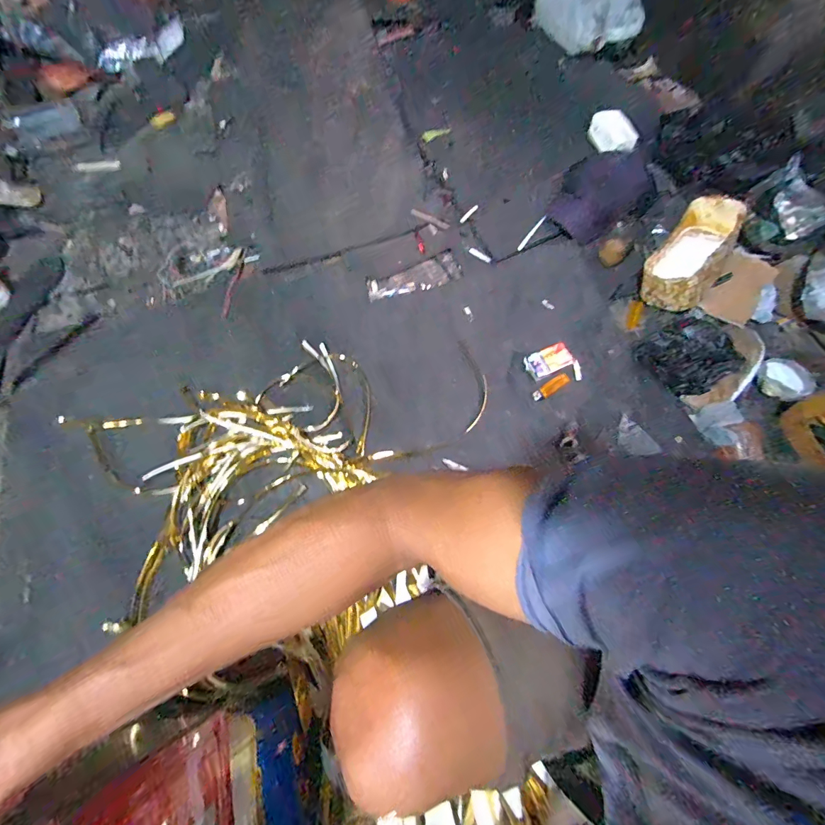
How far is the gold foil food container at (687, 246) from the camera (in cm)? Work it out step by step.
Opposite edges: (733, 198), (652, 306)
Real span ≈ 27.1 cm
Apparent span = √((733 - 652)² + (306 - 198)²) = 135 px
Focal length ≈ 400 px
Depth = focal length × real span / apparent span = 400 × 27.1 / 135 = 80.3 cm
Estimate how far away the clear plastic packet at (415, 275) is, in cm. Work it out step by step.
Opposite edges: (368, 298), (459, 264)
Real span ≈ 22.5 cm
Apparent span = √((459 - 368)² + (298 - 264)²) = 97 px
Depth = focal length × real span / apparent span = 400 × 22.5 / 97 = 92.8 cm
